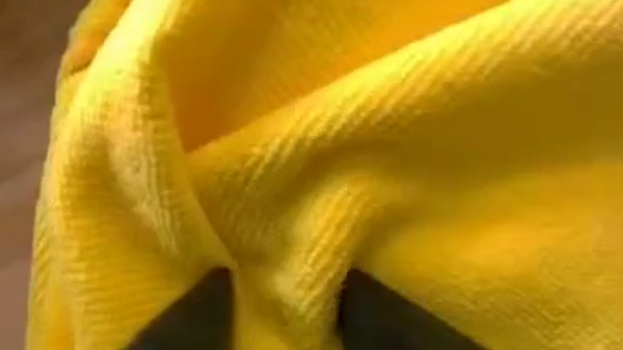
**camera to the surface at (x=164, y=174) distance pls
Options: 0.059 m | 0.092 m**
0.092 m

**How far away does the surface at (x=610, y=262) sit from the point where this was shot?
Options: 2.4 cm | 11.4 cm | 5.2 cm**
11.4 cm

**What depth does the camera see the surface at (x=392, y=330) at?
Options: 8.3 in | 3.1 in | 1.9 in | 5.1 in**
3.1 in

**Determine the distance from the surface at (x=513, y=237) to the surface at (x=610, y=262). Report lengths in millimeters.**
20 mm.

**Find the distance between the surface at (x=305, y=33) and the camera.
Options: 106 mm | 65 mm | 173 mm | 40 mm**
106 mm

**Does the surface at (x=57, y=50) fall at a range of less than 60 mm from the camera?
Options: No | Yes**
No

